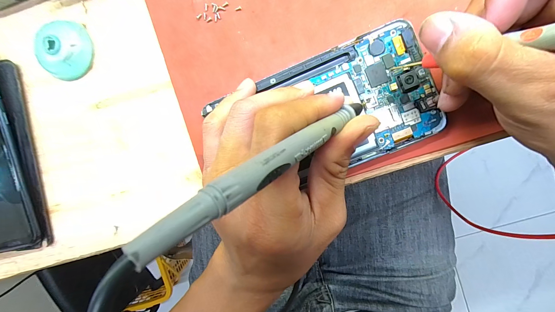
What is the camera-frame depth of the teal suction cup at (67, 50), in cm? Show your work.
Edge pixels: (64, 20), (64, 80)
Physical size parallel to the image plane ~ 4.5 cm
Size in the image = 80 - 20 = 60 px
Focal length ~ 240 px
Depth = focal length * physical size / size in the image = 240 * 4.5 / 60 = 18.0 cm
